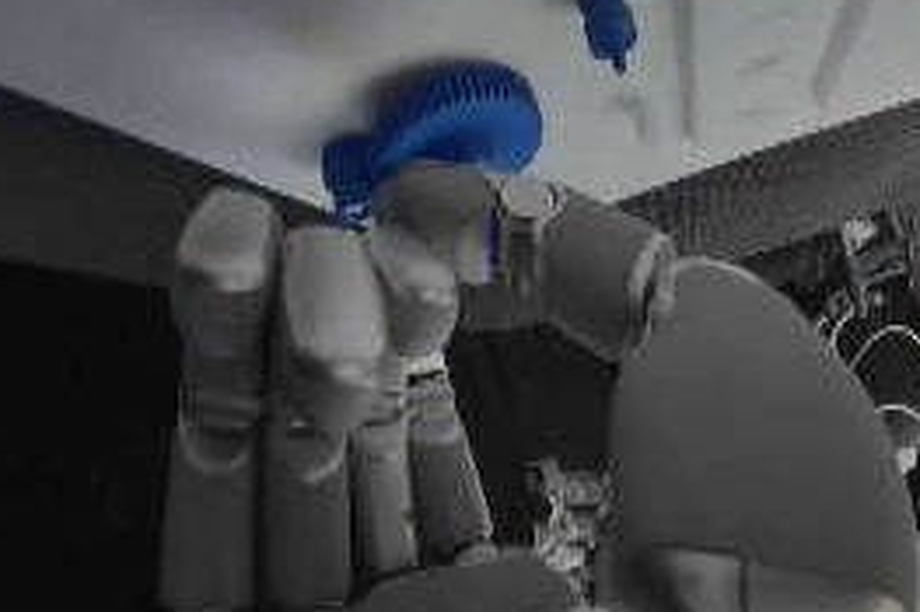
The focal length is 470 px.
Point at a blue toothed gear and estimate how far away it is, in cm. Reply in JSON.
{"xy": [456, 113], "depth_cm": 13.3}
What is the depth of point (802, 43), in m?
0.140
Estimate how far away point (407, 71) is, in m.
0.133
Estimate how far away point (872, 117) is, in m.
0.226
